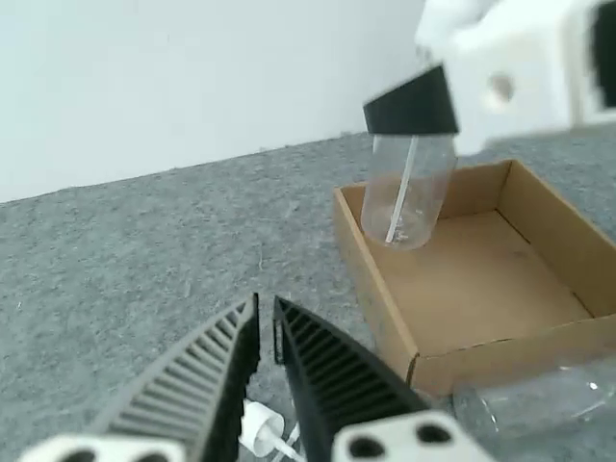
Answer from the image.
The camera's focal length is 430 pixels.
1. Estimate the real-world distance between the cardboard box at (481, 279) and the point at (577, 424). I need it in centimetres. Don't use digits.
eleven centimetres
2. Is the point at (354, 15) nearer to the point the photo was taken from than the cardboard box at (481, 279)? True or false?
false
3. Please tell me the depth of the point at (577, 424) as seen from the camera. I need it in centimetres. Don't use digits.
twenty-two centimetres
4. How far away does the point at (75, 243) sit from the point where this was shot? I need it in centimetres. Don't use digits.
thirty-five centimetres
